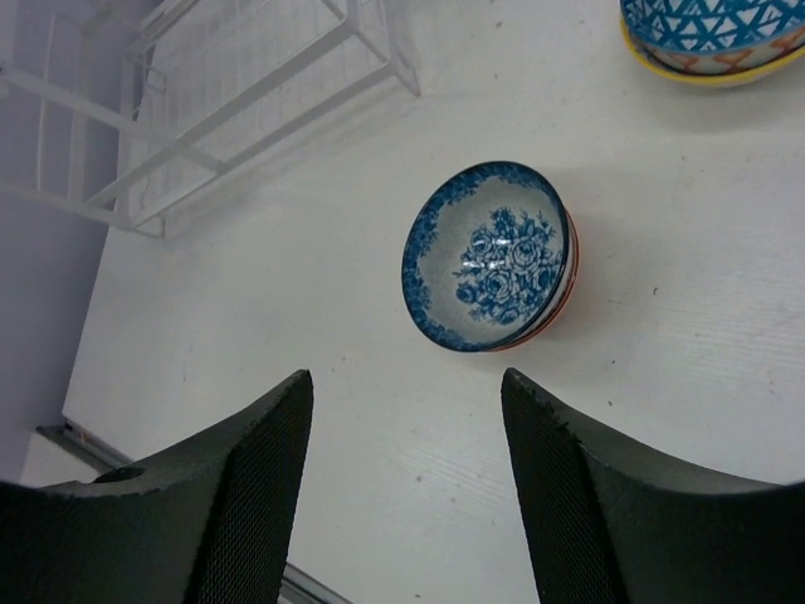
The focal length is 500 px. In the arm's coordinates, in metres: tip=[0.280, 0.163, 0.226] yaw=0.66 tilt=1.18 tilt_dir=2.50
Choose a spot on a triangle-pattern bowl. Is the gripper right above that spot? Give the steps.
Triangle-pattern bowl: pixel (711, 30)
Where the gripper would land: (586, 396)
Error right in the picture ≈ 0.097 m
Error up in the picture ≈ 0.211 m
Picture right, in the arm's axes = (cos(yaw), sin(yaw)) = (cos(0.66), sin(0.66)) = (0.790, 0.613)
Picture up, in the arm's axes = (-sin(yaw), cos(yaw)) = (-0.613, 0.790)
Move = error right × picture right + error up × picture up = 0.097 × (0.790, 0.613) + 0.211 × (-0.613, 0.790) = (-0.053, 0.226) m
Target = tip + move = (0.280, 0.163) + (-0.053, 0.226) = (0.227, 0.389) m
Distance to move = √((-0.053)² + 0.226²) = 0.232 m
Lined up (within 0.02 m)? 0.232 ≥ 0.02, so no
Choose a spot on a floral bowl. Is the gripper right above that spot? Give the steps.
Floral bowl: pixel (497, 258)
Where the gripper would land: (586, 396)
Error right in the picture ≈ -0.045 m
Error up in the picture ≈ 0.095 m
Picture right, in the arm's axes = (cos(yaw), sin(yaw)) = (cos(0.66), sin(0.66)) = (0.790, 0.613)
Picture up, in the arm's axes = (-sin(yaw), cos(yaw)) = (-0.613, 0.790)
Move = error right × picture right + error up × picture up = -0.045 × (0.790, 0.613) + 0.095 × (-0.613, 0.790) = (-0.094, 0.047) m
Target = tip + move = (0.280, 0.163) + (-0.094, 0.047) = (0.186, 0.210) m
Distance to move = √((-0.094)² + 0.047²) = 0.105 m
Lined up (within 0.02 m)? 0.105 ≥ 0.02, so no
